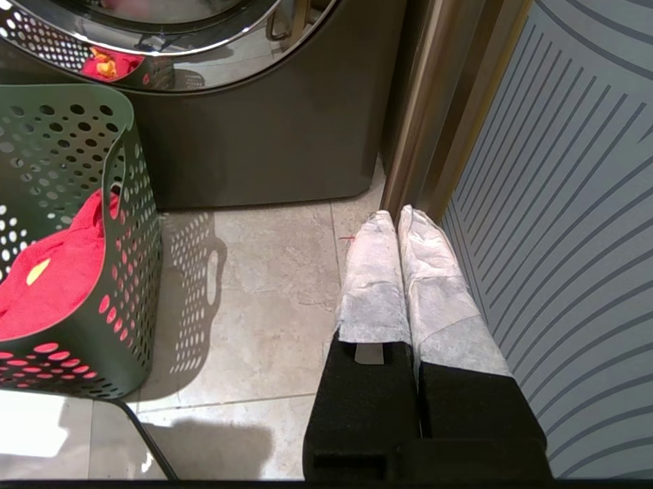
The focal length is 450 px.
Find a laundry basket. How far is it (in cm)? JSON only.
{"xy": [23, 146], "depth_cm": 66.7}
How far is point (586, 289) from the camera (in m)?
0.249
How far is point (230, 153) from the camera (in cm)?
76.5
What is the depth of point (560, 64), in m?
0.247
